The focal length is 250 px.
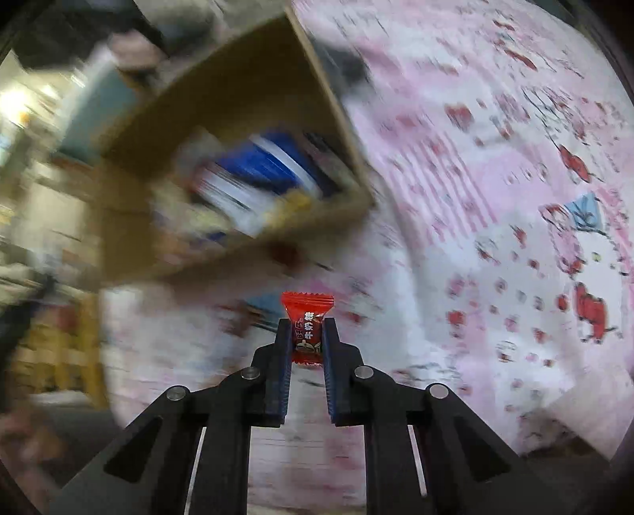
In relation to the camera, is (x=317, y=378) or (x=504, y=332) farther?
(x=317, y=378)

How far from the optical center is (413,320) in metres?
0.173

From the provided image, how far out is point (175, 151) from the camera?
0.274 metres

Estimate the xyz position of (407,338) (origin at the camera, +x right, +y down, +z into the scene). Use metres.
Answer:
(0.069, 0.061, 0.170)

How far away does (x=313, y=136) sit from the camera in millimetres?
207

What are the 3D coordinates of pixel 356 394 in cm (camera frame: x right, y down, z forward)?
(1.2, 4.2, 6.7)

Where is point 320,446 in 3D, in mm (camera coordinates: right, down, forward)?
(5, 162, 164)

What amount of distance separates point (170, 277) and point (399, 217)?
0.917 ft

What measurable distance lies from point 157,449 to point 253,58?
278 millimetres

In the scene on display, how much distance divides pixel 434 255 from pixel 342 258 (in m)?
0.078

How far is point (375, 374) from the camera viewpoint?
0.072 m

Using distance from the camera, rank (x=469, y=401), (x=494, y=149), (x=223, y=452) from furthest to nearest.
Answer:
(x=494, y=149) → (x=469, y=401) → (x=223, y=452)

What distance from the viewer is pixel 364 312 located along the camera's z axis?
0.190 metres

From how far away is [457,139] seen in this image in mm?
185

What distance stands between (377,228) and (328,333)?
0.130m

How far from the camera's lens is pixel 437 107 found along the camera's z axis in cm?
19.7

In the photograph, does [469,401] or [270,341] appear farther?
[270,341]

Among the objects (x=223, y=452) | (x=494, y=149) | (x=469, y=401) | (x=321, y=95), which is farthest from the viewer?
(x=321, y=95)

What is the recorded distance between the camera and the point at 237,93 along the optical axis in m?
0.219

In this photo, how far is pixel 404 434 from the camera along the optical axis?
46 mm

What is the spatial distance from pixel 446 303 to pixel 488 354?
2.23 inches

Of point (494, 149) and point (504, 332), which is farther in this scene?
point (494, 149)

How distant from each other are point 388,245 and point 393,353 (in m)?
0.087
